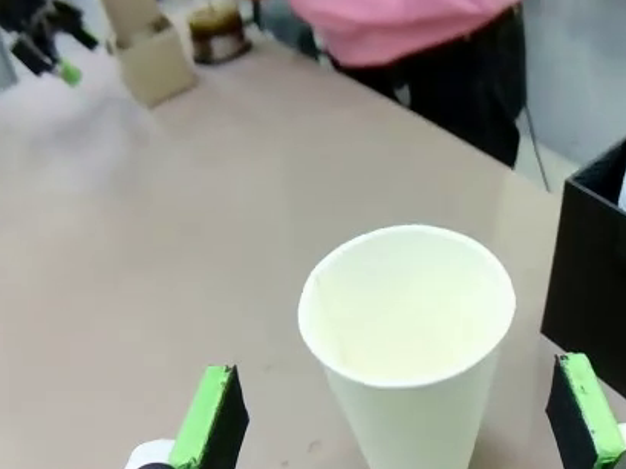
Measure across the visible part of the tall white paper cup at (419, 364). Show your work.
Real size ~ 8.2 cm
Endpoints: (300, 329), (488, 385)
Size in the image = sqrt((488 - 300)**2 + (385 - 329)**2) = 196 px
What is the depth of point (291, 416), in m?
0.375
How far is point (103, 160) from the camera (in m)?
0.660
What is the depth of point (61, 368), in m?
0.422
